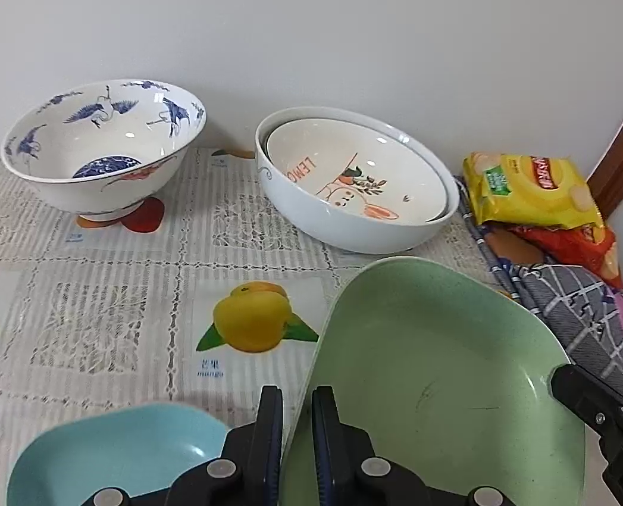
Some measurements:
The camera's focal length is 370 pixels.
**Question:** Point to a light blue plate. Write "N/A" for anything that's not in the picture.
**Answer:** (111, 477)

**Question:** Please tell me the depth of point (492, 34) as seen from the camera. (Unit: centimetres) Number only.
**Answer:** 35.1

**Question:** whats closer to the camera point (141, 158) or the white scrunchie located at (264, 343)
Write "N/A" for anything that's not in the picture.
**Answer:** N/A

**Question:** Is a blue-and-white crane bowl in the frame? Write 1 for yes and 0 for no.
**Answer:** 1

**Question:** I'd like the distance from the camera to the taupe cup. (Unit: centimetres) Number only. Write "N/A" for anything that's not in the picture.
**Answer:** N/A

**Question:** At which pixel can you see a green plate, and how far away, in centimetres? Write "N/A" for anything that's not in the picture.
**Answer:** (432, 397), 14.8 cm

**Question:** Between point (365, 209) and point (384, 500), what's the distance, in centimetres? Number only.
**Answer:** 31.4

